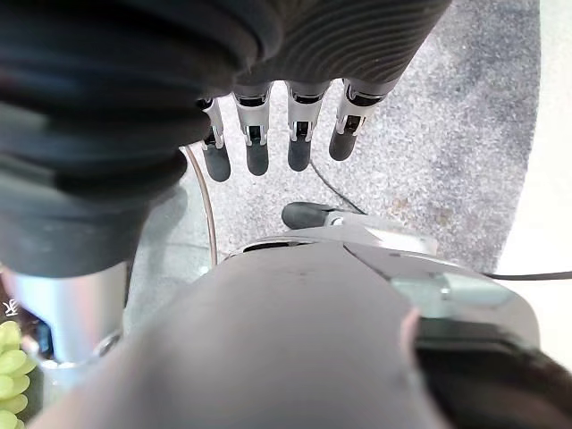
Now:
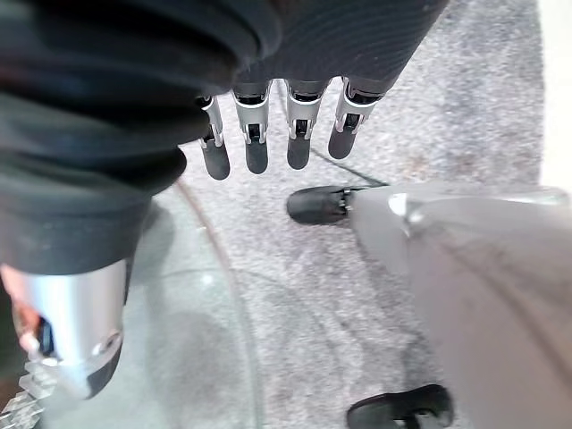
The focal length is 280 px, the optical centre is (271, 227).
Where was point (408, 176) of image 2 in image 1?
[391, 213]
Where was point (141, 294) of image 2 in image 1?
[145, 254]
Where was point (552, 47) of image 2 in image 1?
[543, 136]
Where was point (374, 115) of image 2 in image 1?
[375, 156]
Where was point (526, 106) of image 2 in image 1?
[506, 181]
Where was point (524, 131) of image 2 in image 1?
[499, 201]
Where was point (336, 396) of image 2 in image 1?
hidden
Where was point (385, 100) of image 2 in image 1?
[387, 146]
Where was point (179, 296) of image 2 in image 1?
[174, 264]
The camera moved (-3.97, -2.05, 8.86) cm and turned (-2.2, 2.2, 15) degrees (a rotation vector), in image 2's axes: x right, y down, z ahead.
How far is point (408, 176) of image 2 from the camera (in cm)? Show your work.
In image 1: (391, 213)
Lens distortion: small
Without the rotation = (391, 213) rotated by (2.2, -2.2, -15) degrees = (370, 174)
Parallax in x = 370 − 408 = -38 px
Pixels from centre = 370 − 271 = 99 px
Depth = (focal length × move right − pixels from centre × move ahead) / parallax = (280 × (-3.97) − 99 × 8.86) / (-38) = (-1111.6 − 877.14) / (-38) = -1988.74 / (-38) = 52.3 cm
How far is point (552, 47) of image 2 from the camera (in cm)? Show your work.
In image 1: (543, 136)
Lens distortion: too large to triangulate
Estimated depth ≈ 48.4 cm
